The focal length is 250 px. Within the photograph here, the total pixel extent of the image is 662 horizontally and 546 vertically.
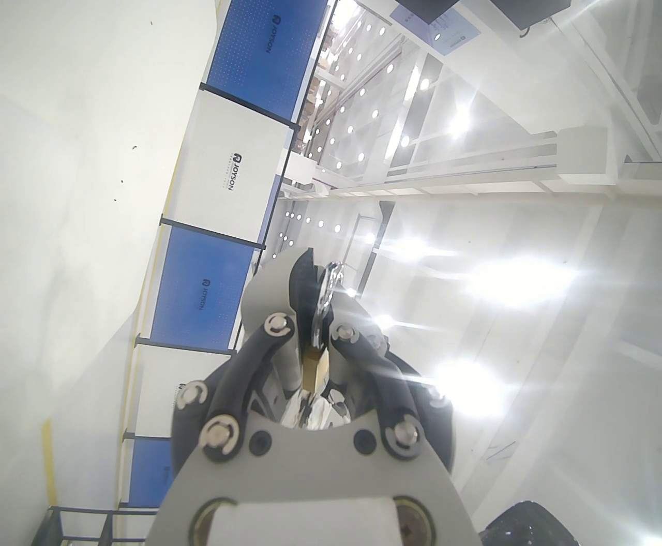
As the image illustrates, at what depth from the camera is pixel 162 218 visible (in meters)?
2.689

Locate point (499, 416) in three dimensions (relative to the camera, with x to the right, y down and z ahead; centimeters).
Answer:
(242.6, 195.9, 321.1)

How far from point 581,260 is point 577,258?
0.045 m

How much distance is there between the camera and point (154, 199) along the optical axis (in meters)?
0.438

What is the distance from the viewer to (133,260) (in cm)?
42.2

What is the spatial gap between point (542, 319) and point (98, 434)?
5345 millimetres

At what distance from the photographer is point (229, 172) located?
2717mm

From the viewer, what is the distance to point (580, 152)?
2683 millimetres

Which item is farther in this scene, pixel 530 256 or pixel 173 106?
pixel 530 256

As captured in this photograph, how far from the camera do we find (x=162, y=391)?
10.099ft

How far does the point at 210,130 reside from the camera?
8.419ft

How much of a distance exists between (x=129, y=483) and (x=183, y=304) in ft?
9.242

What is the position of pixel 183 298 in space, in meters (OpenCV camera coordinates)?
(-1.661, 0.306, 2.943)

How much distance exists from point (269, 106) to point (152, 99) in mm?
2832

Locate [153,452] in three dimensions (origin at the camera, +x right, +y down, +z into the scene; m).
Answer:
(-2.275, 2.442, 3.176)

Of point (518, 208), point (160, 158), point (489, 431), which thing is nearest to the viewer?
point (160, 158)

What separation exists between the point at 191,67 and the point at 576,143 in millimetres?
4204

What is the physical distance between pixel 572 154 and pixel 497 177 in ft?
3.030

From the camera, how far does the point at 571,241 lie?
306.9 centimetres

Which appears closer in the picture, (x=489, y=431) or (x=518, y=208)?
(x=489, y=431)

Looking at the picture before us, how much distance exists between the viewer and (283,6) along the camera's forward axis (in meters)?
2.341

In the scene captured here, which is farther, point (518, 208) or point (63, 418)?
point (518, 208)

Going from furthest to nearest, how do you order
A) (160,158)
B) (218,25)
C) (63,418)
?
(218,25)
(63,418)
(160,158)
